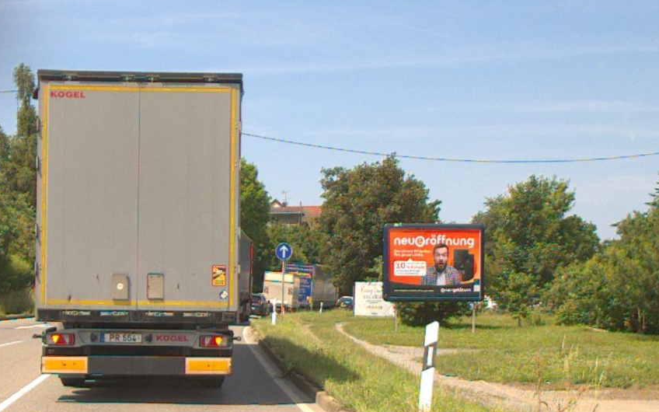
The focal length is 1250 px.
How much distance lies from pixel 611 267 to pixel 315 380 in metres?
33.8

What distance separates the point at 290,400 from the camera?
1614 centimetres

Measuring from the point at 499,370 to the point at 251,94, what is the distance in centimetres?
1388

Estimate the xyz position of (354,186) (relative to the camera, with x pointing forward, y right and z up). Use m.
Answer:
(72.82, 1.42, 1.07)

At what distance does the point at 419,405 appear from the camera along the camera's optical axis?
41.8 ft

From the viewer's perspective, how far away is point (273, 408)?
15.3 m

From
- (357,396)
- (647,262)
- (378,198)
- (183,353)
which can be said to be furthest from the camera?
(378,198)

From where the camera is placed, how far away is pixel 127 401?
15499 mm

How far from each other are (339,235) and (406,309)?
1573 centimetres

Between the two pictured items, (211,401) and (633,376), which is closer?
(211,401)

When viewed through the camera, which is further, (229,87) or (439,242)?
(439,242)

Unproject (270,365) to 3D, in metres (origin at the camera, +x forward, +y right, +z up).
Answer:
(22.83, -1.09, -2.77)

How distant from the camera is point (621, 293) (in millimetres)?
46550

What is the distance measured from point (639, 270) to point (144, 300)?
33.3m

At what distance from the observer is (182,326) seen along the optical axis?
18150 mm

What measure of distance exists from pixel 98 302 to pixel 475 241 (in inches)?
1383

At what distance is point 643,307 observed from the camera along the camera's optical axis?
50.4 meters

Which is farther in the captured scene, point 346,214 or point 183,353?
point 346,214

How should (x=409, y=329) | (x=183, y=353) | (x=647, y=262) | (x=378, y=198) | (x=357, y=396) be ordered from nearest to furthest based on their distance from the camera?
(x=357, y=396) → (x=183, y=353) → (x=647, y=262) → (x=409, y=329) → (x=378, y=198)

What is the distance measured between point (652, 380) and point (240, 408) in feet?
43.5

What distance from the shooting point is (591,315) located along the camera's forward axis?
53651mm

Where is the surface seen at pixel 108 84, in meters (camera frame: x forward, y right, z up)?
(15.42, -2.73, 1.44)

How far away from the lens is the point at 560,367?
1105 inches
